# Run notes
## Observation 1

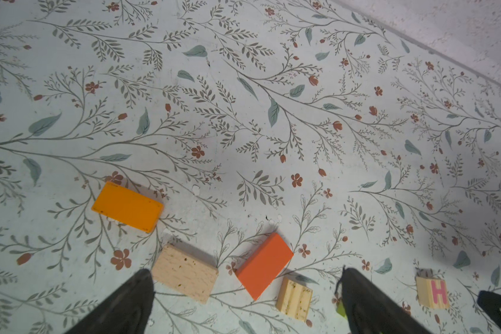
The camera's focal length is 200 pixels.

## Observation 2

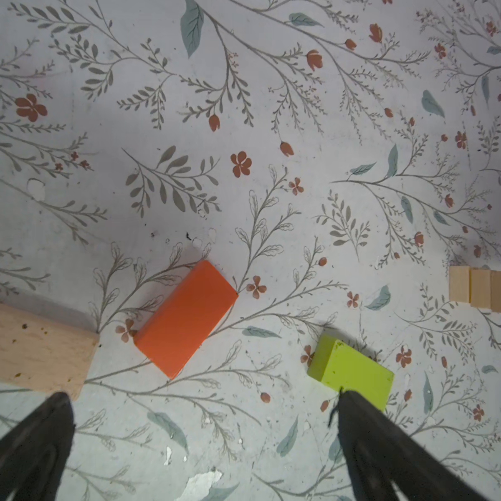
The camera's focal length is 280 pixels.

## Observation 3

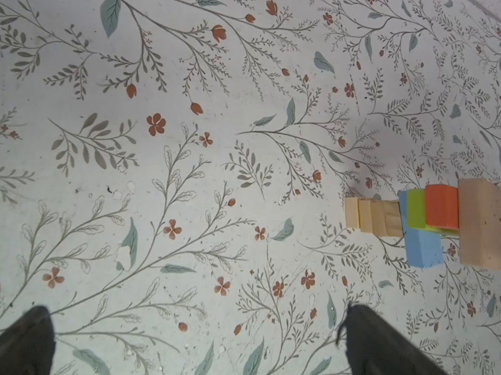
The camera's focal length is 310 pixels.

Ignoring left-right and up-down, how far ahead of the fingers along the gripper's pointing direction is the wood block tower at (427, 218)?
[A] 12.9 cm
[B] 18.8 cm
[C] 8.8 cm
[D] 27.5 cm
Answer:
[A]
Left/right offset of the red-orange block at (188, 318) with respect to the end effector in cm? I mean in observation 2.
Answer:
left by 1.1 cm
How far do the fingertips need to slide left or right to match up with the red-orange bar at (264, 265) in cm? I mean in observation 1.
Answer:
right by 1.6 cm
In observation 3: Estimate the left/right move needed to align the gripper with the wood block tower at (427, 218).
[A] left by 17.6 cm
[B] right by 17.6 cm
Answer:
[B]
